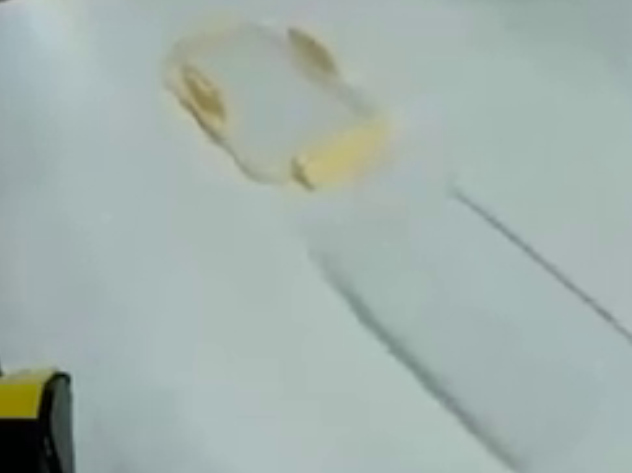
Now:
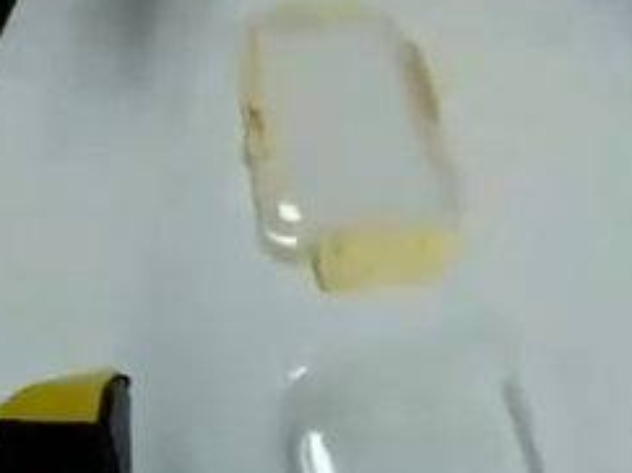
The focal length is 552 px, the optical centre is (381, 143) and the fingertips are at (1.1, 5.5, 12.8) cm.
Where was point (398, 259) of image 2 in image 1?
[356, 155]
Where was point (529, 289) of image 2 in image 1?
[450, 146]
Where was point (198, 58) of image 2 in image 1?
[130, 92]
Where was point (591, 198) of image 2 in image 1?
[465, 85]
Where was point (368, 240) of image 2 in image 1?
[324, 151]
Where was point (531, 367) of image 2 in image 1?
[477, 187]
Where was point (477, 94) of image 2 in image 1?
[360, 50]
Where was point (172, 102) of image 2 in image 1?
[126, 122]
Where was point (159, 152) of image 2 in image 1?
[141, 153]
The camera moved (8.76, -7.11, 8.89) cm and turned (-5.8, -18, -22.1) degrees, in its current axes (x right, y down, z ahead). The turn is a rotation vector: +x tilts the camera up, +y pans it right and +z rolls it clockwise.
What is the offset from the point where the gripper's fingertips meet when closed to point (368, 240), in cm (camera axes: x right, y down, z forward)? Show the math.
Same point in image 1: (324, 151)
Lens distortion: small
Without the rotation = (324, 151) rotated by (5.8, 18, 22.1) degrees = (507, 107)
Shift in x = 507 - 368 = 139 px
Pixels from centre = 507 - 381 = 126 px
Depth = (focal length × move right - pixels from centre × move ahead) / shift = (552 × 8.76 - 126 × 8.89) / 139 = (4835.52 - 1120.14) / 139 = 3715.38 / 139 = 26.7 cm
Right of the camera = (x - centre x) × depth / focal length = (368 - 381) × 26.7 / 552 = -0.6 cm
Down from the camera = (y - centre y) × depth / focal length = (240 - 143) × 26.7 / 552 = 4.7 cm
From the fingertips = (right, down, depth) - fingertips = (-0.6, 4.7, 26.7) - (1.1, 5.5, 12.8) = (-1.7, -0.8, 13.9) cm
Is that point where the fingertips would close? no
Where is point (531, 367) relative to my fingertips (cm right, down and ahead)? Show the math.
Same point in image 1: (477, 187)
Lens distortion: too large to triangulate
Estimated depth ≈ 23.8 cm
Right of the camera ≈ 7.1 cm
Down from the camera ≈ 10.6 cm
From the fingertips = (right, down, depth) - fingertips = (7.1, 10.6, 23.8) - (1.1, 5.5, 12.8) = (6.0, 5.1, 11.0) cm
Is that point where the fingertips would close? no
